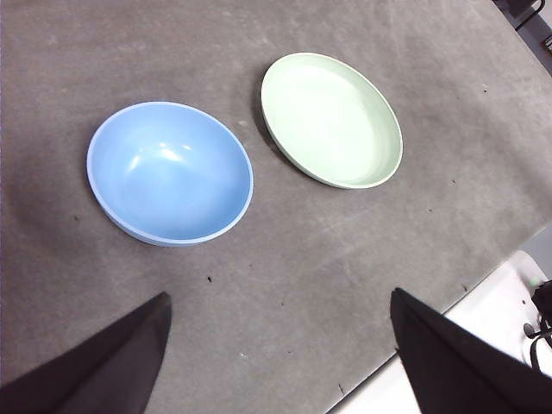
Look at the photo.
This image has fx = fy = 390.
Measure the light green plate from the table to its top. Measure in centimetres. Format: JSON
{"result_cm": 2.1}
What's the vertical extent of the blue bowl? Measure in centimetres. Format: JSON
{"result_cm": 5.7}
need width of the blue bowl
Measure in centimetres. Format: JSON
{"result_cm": 13.7}
